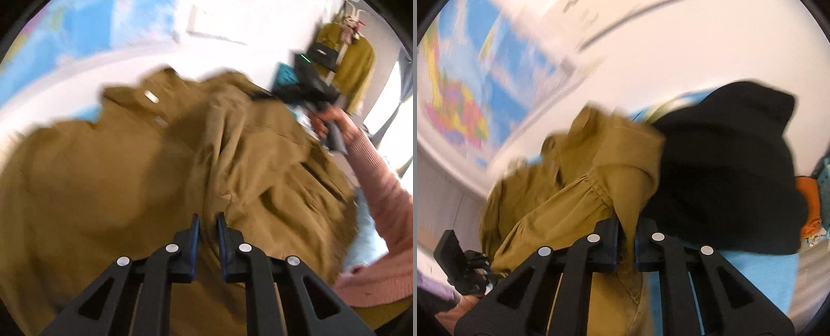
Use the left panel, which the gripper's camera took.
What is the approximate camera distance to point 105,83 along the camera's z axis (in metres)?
0.216

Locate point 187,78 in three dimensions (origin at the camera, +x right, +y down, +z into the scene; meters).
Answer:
(-0.050, -0.254, 0.357)

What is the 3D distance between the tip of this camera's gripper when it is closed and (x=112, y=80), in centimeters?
29.4

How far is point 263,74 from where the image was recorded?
0.554 meters

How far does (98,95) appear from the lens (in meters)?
0.222

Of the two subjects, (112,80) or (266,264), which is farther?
(112,80)

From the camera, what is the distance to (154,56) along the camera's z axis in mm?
250

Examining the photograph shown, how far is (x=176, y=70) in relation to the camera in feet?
1.057

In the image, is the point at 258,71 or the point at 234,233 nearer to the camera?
the point at 234,233

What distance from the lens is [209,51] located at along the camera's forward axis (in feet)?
1.083

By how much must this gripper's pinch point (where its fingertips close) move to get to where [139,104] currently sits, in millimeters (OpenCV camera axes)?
(-120, -165, 118)

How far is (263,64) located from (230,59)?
218 millimetres

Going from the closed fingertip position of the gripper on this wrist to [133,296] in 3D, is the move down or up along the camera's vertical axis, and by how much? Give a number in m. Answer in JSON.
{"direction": "down", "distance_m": 0.021}

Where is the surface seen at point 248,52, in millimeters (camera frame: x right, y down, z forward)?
(143, -421, 409)

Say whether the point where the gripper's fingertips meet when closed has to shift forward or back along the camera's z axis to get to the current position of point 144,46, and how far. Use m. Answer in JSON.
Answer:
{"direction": "forward", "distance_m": 0.082}

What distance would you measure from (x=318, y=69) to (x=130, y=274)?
120.8 centimetres

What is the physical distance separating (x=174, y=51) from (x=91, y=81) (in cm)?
19.2

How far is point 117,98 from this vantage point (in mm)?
240

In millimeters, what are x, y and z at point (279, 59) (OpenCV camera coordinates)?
(350, -552, 545)

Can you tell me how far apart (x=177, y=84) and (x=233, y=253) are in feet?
1.120

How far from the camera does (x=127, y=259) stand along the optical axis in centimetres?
6.5

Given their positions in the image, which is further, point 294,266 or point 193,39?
point 193,39

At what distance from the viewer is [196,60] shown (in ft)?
1.077

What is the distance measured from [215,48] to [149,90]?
9.35 inches

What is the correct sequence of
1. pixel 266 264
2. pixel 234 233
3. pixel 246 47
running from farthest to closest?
1. pixel 246 47
2. pixel 234 233
3. pixel 266 264

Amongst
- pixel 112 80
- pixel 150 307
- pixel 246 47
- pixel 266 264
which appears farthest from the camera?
pixel 246 47

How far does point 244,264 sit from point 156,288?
0.042 m
